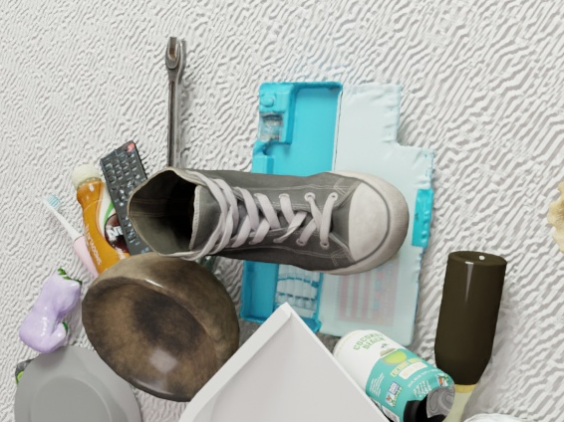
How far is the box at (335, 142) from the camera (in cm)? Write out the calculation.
Edge pixels: (335, 81), (335, 337)
Actual size across the line of sight ≈ 23.0 cm
Apparent size = 337 - 81 = 256 px
Focal length ≈ 910 px
Distance = focal length × actual size / apparent size = 910 × 23.0 / 256 = 81.8 cm
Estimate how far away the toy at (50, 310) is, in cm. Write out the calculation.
Edge pixels: (74, 279), (34, 351)
Actual size across the line of sight ≈ 9.6 cm
Apparent size = √((74 - 34)² + (351 - 279)²) = 82 px
Distance = focal length × actual size / apparent size = 910 × 9.6 / 82 = 106.5 cm
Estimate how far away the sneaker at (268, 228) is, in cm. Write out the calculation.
Edge pixels: (127, 215), (409, 221)
Actual size across the line of sight ≈ 24.2 cm
Apparent size = √((409 - 127)² + (221 - 215)²) = 282 px
Distance = focal length × actual size / apparent size = 910 × 24.2 / 282 = 78.1 cm
